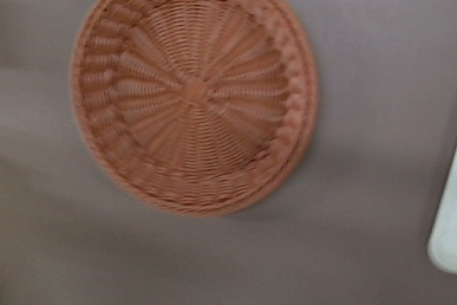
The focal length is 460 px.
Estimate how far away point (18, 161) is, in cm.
64.9
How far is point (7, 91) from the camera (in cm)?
62.4
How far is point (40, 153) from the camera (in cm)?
63.9
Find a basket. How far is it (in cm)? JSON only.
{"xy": [194, 76], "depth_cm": 56.2}
